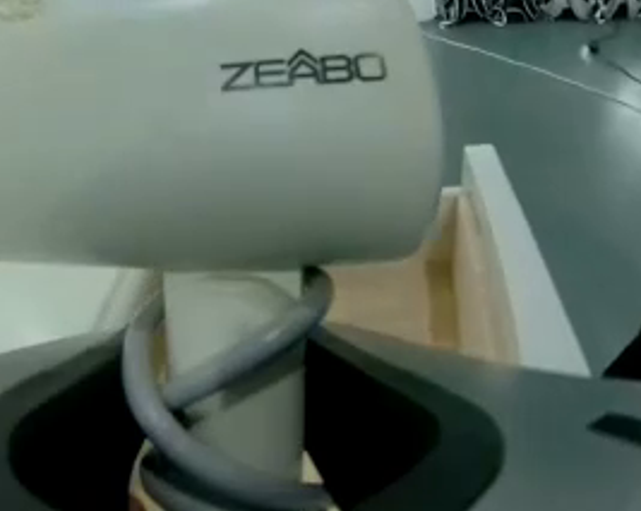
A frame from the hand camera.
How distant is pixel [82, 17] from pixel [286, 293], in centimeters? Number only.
8.1
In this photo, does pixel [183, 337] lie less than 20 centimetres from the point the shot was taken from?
Yes.
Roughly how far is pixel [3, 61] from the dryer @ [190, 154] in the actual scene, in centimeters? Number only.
5.3
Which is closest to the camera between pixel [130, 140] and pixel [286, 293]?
pixel [130, 140]
